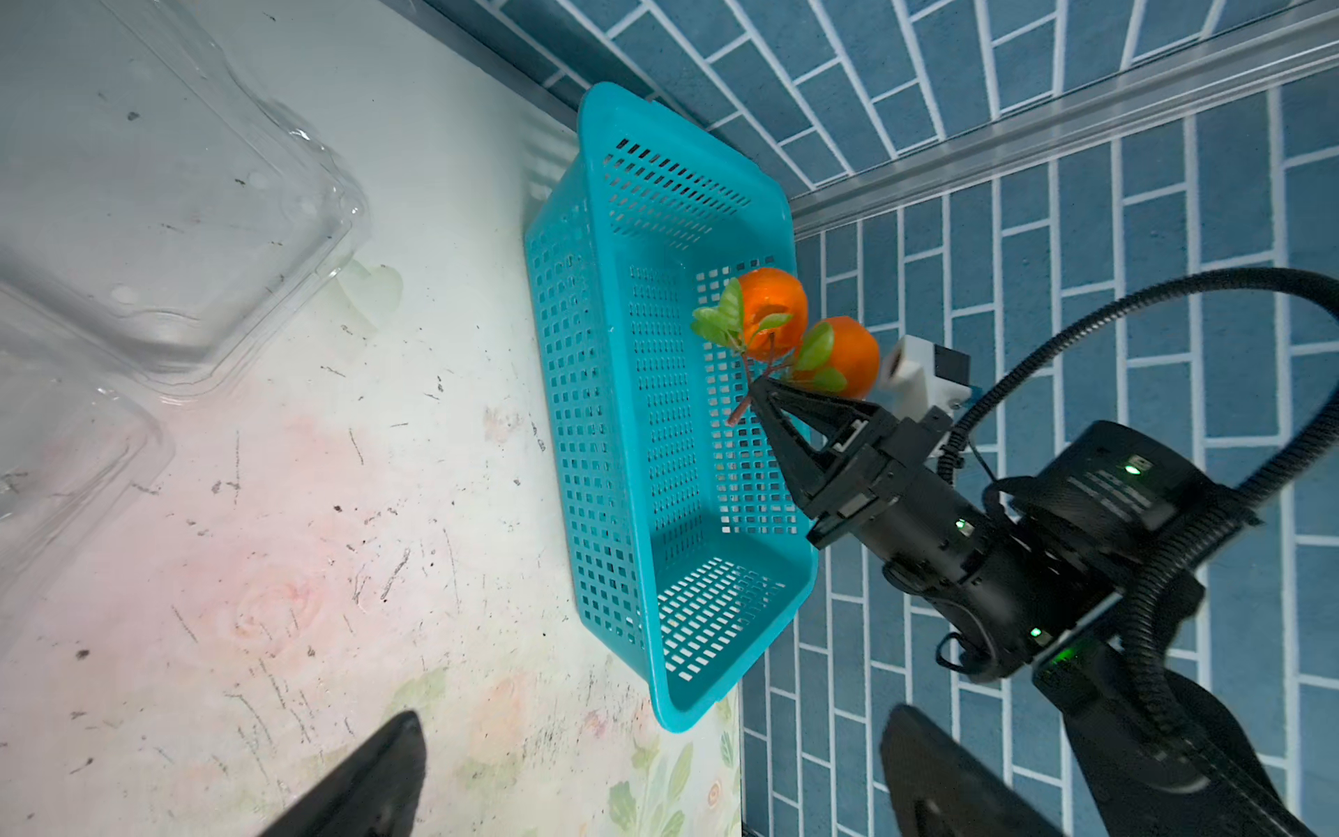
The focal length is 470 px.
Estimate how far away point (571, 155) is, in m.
0.367
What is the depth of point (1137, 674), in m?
0.189
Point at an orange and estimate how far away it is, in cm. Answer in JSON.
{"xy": [774, 291], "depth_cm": 32.9}
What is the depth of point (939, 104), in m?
0.396
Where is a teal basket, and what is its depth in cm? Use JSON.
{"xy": [662, 216], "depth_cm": 38.5}
